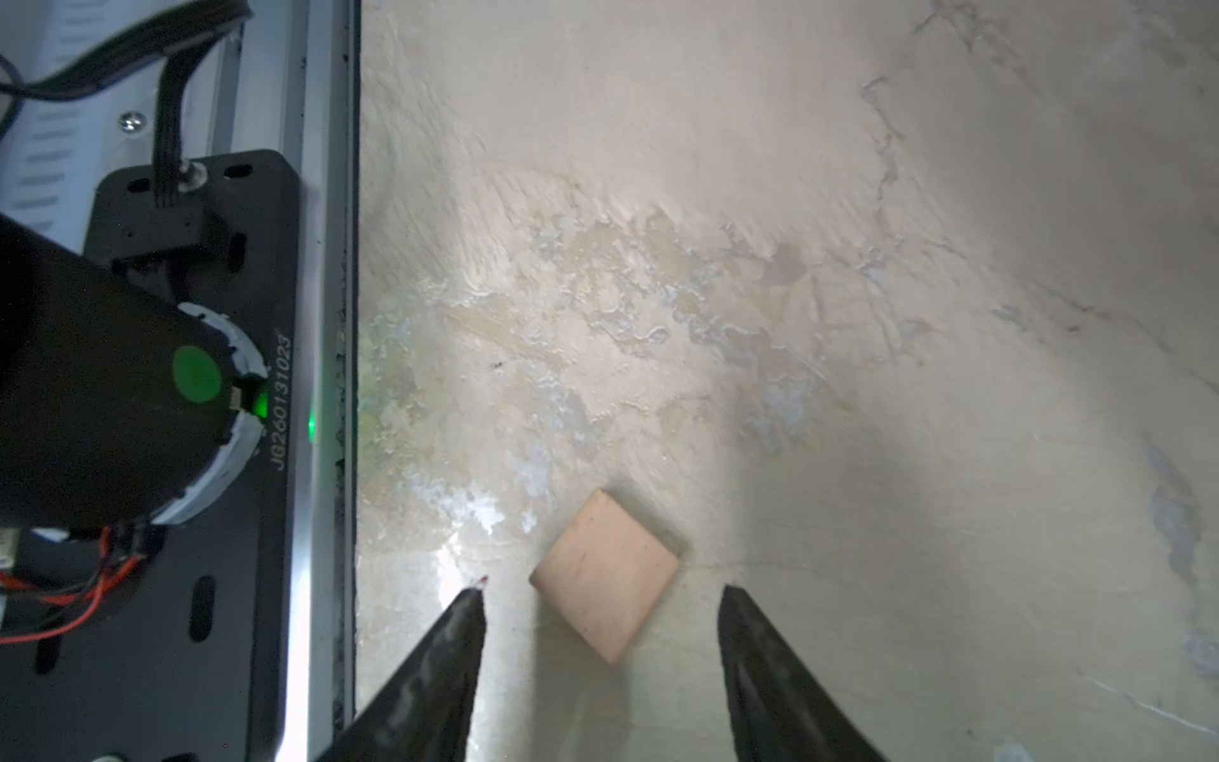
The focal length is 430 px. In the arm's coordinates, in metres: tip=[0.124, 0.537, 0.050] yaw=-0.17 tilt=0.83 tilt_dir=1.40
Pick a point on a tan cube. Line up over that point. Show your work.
Tan cube: at (603, 575)
Where the gripper would land: (597, 609)
Gap right in the picture ≈ 0.002 m
Gap up in the picture ≈ 0.008 m
Picture right, in the arm's axes = (cos(yaw), sin(yaw)) = (cos(-0.17), sin(-0.17)) = (0.986, -0.169)
Picture up, in the arm's axes = (-sin(yaw), cos(yaw)) = (0.169, 0.986)
Move = gap right × picture right + gap up × picture up = 0.002 × (0.986, -0.169) + 0.008 × (0.169, 0.986) = (0.003, 0.008) m
New position = tip + move = (0.124, 0.537) + (0.003, 0.008) = (0.127, 0.545) m
Length of the move = √(0.003² + 0.008²) = 0.009 m
Lined up to begin with (within 0.02 m)? 0.009 < 0.02, so yes
